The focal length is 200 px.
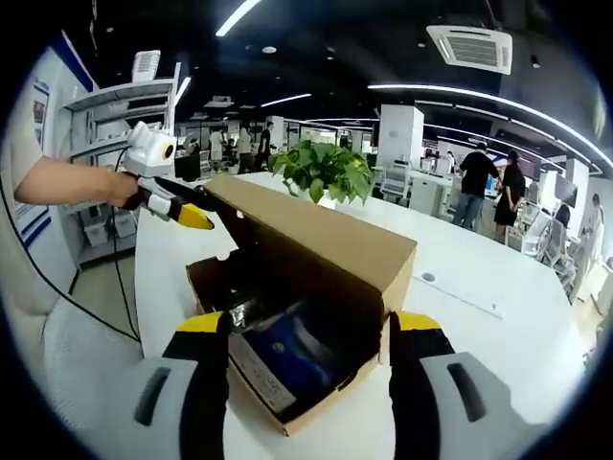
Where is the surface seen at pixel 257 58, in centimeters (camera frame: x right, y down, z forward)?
(-90.3, -306.3, 266.4)

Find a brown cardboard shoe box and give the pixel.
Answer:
(316, 406)

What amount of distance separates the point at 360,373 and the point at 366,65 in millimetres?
4188

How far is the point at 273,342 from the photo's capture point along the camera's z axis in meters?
0.20

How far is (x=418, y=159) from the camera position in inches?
195.47

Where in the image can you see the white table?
(479, 335)

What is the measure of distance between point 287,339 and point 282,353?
1.9 cm

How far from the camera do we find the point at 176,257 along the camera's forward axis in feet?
1.53

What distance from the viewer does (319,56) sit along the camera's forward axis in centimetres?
259.8

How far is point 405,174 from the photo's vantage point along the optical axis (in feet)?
9.48

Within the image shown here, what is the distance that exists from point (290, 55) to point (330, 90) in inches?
78.40

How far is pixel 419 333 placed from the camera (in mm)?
74

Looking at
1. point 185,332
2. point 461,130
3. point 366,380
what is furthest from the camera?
point 461,130

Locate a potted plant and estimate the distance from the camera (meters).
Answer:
(326, 168), 0.642 meters

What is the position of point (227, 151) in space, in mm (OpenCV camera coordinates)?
(-2361, -2229, 5421)

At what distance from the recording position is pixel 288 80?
3781 mm

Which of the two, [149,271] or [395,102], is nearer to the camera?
[149,271]

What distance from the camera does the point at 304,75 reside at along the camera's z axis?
3489mm

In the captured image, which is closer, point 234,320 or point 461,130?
point 234,320

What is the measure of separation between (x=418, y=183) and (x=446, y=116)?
3853 mm
